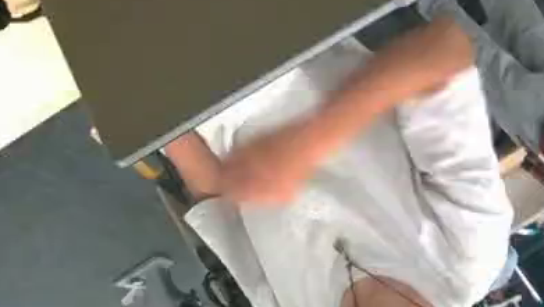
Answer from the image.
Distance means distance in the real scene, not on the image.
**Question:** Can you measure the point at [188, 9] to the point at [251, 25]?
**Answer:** About 1.4 inches.

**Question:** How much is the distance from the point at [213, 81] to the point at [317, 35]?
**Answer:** About 1.8 inches.

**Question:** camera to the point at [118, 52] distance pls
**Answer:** About 10.9 inches.

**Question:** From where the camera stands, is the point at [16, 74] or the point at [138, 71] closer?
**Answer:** The point at [138, 71].

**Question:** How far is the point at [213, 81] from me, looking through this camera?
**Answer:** About 9.8 inches.

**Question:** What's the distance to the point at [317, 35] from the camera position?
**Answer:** About 9.7 inches.

